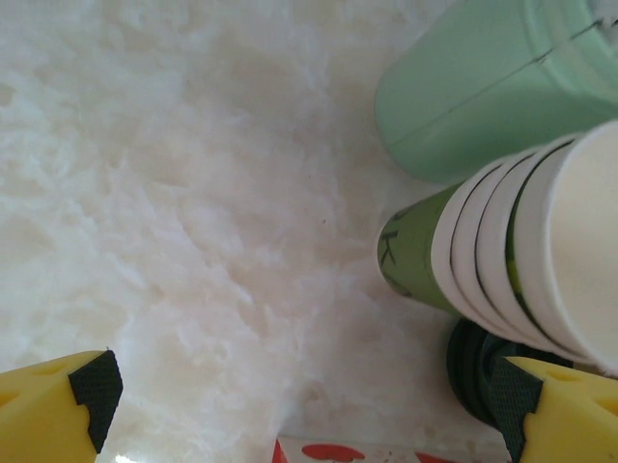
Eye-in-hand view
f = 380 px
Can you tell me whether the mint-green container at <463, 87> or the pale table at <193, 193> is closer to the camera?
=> Looks like the mint-green container.
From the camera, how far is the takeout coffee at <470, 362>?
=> That's 248 millimeters.
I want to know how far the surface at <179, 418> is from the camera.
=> Somewhere near 233 millimeters.
